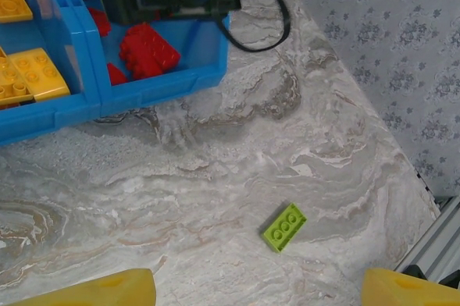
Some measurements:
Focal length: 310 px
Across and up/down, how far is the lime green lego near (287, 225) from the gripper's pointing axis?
It's 0.039 m to the right and 0.162 m down in the gripper's frame.
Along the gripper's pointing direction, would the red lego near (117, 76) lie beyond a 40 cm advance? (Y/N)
N.
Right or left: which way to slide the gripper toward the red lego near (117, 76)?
I'd say left.
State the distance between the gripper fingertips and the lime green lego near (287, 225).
About 0.307 m straight-line.
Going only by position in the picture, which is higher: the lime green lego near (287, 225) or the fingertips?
In the picture, the lime green lego near (287, 225) appears higher than the fingertips.
